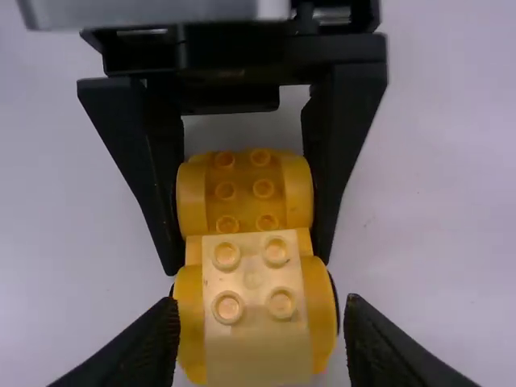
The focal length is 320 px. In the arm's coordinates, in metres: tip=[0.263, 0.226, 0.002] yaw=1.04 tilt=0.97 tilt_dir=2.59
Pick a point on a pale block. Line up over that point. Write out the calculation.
Pale block: pixel (255, 322)
Where the gripper would land: (261, 314)
Error right in the image ≈ -0.002 m
Error up in the image ≈ -0.002 m
Image right, in the arm's axes = (cos(yaw), sin(yaw)) = (cos(1.04), sin(1.04)) = (0.506, 0.862)
Image up, in the arm's axes = (-sin(yaw), cos(yaw)) = (-0.862, 0.506)
Move = error right × image right + error up × image up = -0.002 × (0.506, 0.862) + (-0.002) × (-0.862, 0.506) = (0.001, -0.003) m
Target = tip + move = (0.263, 0.226) + (0.001, -0.003) = (0.264, 0.223) m
Distance to move = √(0.001² + (-0.003)²) = 0.003 m
Lined up already (within 0.02 m)? 0.003 < 0.02, so yes
